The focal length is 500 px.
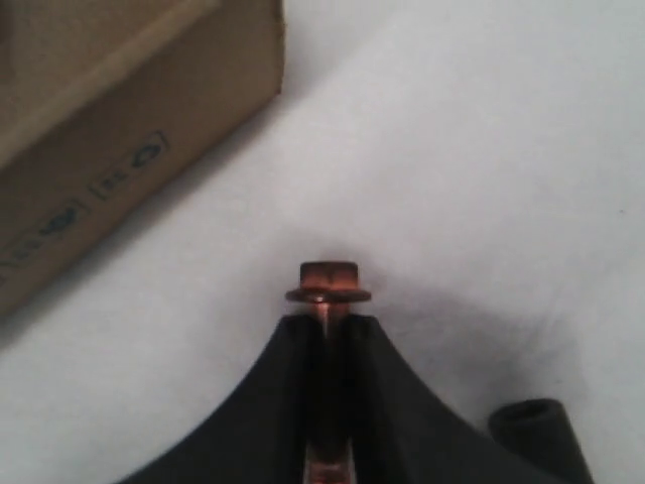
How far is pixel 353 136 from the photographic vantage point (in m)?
0.129

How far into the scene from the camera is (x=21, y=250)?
94 mm

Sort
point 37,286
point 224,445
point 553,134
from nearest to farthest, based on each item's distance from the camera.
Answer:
point 224,445 < point 37,286 < point 553,134

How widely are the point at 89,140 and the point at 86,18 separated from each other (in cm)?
6.5

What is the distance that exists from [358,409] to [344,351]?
0.013m

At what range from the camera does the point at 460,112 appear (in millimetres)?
132

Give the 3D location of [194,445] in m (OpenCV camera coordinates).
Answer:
(-0.017, 0.030, 0.067)

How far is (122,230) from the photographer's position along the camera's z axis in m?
0.119

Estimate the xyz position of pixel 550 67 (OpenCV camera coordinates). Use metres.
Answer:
(0.062, -0.042, 0.137)

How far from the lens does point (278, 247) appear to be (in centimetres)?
12.2

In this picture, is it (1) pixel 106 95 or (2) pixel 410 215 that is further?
(2) pixel 410 215

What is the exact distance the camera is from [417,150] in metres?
0.129

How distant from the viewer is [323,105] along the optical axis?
13.0 centimetres

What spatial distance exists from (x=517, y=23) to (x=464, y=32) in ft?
0.051

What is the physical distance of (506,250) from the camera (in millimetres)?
126

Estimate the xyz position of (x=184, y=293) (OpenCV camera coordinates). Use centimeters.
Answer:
(-3.3, 1.7, 11.8)

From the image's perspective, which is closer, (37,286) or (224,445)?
(224,445)

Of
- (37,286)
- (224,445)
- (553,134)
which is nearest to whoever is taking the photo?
(224,445)

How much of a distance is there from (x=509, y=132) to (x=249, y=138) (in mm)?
68

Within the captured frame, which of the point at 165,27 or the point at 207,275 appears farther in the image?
the point at 207,275

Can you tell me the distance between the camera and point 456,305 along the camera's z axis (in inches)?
4.82

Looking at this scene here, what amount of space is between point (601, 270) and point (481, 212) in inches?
1.32

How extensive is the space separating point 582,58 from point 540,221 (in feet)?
0.158
